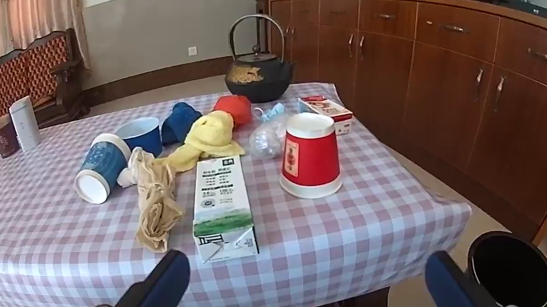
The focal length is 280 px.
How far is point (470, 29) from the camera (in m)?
0.78
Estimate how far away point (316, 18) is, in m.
1.57
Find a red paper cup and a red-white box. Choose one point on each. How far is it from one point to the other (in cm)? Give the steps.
Red paper cup: pixel (311, 169), depth ≈ 30.3 cm
Red-white box: pixel (316, 103), depth ≈ 49.0 cm
Offset in the image plane ≈ 12.1 cm
Depth offset = 49.0 − 30.3 = 18.7 cm
Distance = √(offset in the image plane² + depth offset²) = √(12.1² + 18.7²) = 22.3 cm
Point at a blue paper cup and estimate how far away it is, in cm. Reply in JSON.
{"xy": [109, 152], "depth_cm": 31.5}
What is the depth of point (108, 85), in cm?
212.3
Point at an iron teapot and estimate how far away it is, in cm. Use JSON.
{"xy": [260, 76], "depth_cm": 53.6}
